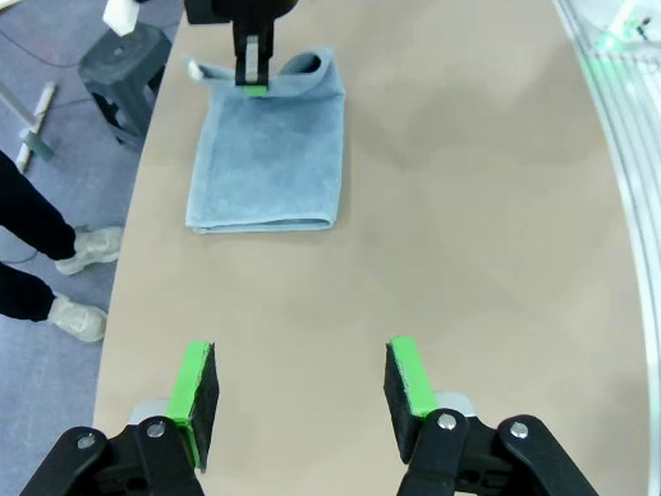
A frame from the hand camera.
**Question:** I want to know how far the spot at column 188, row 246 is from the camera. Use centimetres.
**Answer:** Roughly 50.6 centimetres.

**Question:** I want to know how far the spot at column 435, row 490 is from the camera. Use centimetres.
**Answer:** Roughly 8.1 centimetres.

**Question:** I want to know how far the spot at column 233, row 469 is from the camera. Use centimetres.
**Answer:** Roughly 41.2 centimetres.

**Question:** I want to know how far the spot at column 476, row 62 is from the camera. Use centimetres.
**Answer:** Roughly 56.4 centimetres.

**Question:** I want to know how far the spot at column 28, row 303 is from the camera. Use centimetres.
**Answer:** Roughly 115.6 centimetres.

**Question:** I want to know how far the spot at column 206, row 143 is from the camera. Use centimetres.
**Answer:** Roughly 54.8 centimetres.

